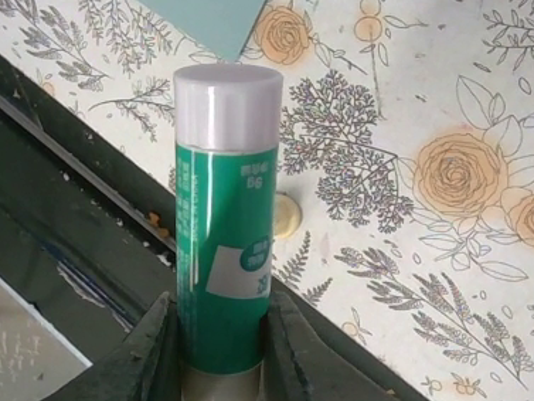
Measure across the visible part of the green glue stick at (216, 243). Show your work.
True size ≈ 1.8 cm
Edges: (176, 243), (271, 243)
Size in the image = 271 - 176 = 95 px
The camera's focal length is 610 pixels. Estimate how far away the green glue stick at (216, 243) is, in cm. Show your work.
Distance = focal length · true size / size in the image = 610 · 1.8 / 95 = 11.6 cm
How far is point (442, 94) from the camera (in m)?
0.27
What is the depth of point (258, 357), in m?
0.13
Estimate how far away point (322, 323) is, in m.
0.34
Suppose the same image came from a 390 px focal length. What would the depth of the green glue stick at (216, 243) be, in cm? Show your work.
Distance = focal length · true size / size in the image = 390 · 1.8 / 95 = 7.4 cm
